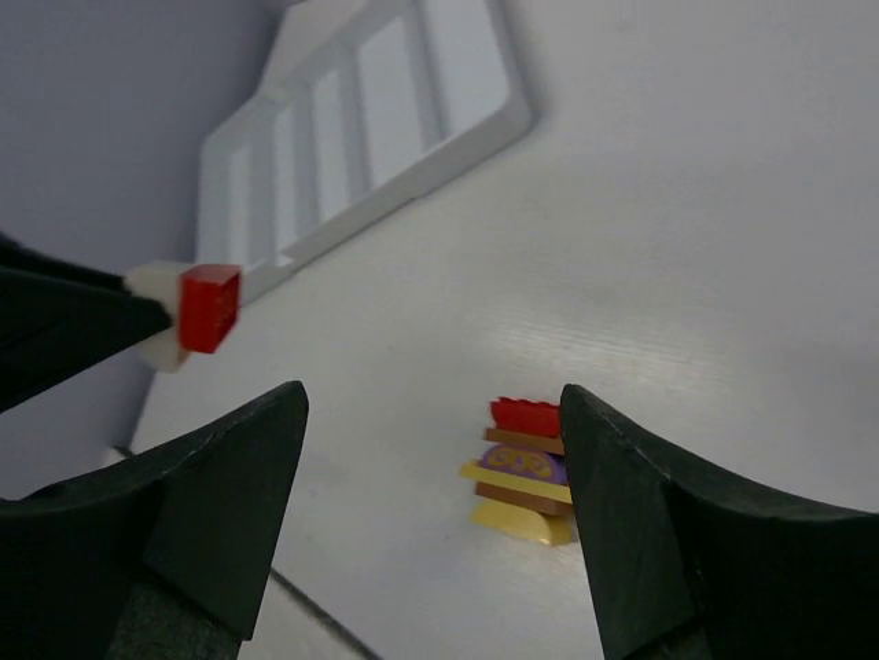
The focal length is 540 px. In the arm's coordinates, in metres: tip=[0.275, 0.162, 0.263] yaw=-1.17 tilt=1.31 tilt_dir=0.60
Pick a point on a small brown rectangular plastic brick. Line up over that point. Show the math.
Small brown rectangular plastic brick: at (541, 505)
Going straight down, the gripper lands at: (683, 472)
Error right in the picture ≈ -0.082 m
Error up in the picture ≈ -0.017 m
Picture right, in the arm's axes = (cos(yaw), sin(yaw)) = (cos(-1.17), sin(-1.17)) = (0.390, -0.921)
Picture up, in the arm's axes = (-sin(yaw), cos(yaw)) = (0.921, 0.390)
Move = error right · picture right + error up · picture up = -0.082 · (0.390, -0.921) + (-0.017) · (0.921, 0.390) = (-0.048, 0.069) m
Target = tip + move = (0.275, 0.162) + (-0.048, 0.069) = (0.227, 0.231) m
Distance to move = √((-0.048)² + 0.069²) = 0.084 m
Lined up to begin with (within 0.02 m)? 0.084 ≥ 0.02, so no
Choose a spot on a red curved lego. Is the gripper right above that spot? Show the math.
Red curved lego: at (536, 418)
Going straight down, the gripper lands at: (683, 472)
Error right in the picture ≈ -0.082 m
Error up in the picture ≈ 0.039 m
Picture right, in the arm's axes = (cos(yaw), sin(yaw)) = (cos(-1.17), sin(-1.17)) = (0.390, -0.921)
Picture up, in the arm's axes = (-sin(yaw), cos(yaw)) = (0.921, 0.390)
Move = error right · picture right + error up · picture up = -0.082 · (0.390, -0.921) + 0.039 · (0.921, 0.390) = (0.004, 0.091) m
Target = tip + move = (0.275, 0.162) + (0.004, 0.091) = (0.279, 0.253) m
Distance to move = √(0.004² + 0.091²) = 0.091 m
Lined up (within 0.02 m)? 0.091 ≥ 0.02, so no
